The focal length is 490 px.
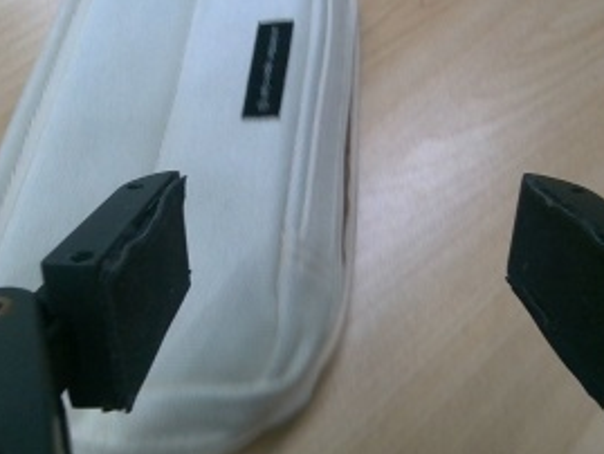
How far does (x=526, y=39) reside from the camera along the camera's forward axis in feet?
0.702

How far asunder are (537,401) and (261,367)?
90mm

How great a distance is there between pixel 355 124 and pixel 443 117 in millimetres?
37

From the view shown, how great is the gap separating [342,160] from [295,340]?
72 millimetres

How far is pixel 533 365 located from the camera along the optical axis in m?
0.160

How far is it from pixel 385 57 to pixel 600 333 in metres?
0.163

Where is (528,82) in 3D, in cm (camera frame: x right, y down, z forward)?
(9.8, -6.3, 20.5)

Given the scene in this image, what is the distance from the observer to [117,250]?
0.079 metres

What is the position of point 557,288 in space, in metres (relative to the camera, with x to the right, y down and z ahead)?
(0.048, 0.011, 0.089)

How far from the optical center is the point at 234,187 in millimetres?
187

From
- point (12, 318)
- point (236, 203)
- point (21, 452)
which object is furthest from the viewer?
point (236, 203)

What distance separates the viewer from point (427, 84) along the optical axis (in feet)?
0.674

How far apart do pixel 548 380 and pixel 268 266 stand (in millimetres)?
101

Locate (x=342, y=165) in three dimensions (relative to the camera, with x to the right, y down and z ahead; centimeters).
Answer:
(1.6, -2.4, 19.2)

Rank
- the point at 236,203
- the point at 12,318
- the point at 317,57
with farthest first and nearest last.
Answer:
the point at 317,57 > the point at 236,203 > the point at 12,318

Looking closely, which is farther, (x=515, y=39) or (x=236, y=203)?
(x=515, y=39)

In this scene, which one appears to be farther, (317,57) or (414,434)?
(317,57)

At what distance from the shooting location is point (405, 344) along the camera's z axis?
164 millimetres

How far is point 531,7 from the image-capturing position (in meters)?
0.221

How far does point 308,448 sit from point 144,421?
0.173 ft

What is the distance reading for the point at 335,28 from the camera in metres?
0.213

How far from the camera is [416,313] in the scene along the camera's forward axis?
0.168 metres
